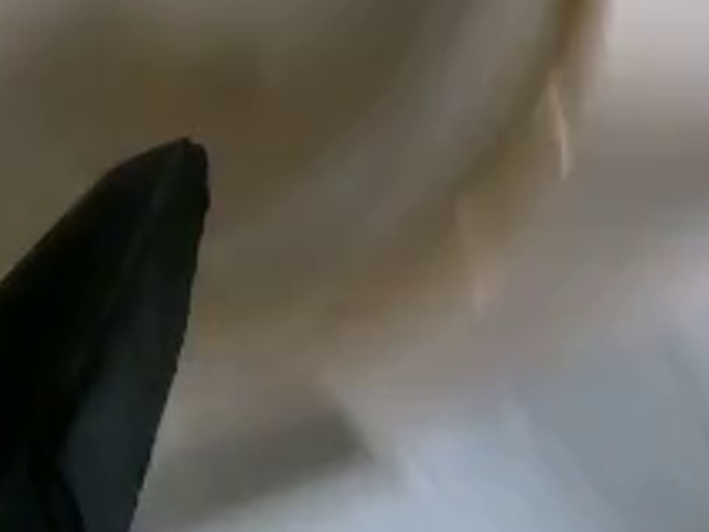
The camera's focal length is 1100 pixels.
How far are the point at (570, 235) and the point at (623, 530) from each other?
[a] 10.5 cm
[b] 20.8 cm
b
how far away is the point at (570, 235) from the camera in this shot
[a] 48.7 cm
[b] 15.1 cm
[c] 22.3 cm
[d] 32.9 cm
a
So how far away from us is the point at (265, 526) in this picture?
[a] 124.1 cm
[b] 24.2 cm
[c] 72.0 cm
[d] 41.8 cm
c
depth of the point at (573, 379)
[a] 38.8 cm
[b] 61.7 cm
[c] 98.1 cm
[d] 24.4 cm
b
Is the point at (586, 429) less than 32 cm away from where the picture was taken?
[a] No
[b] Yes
a
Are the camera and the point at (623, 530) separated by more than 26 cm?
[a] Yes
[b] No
a
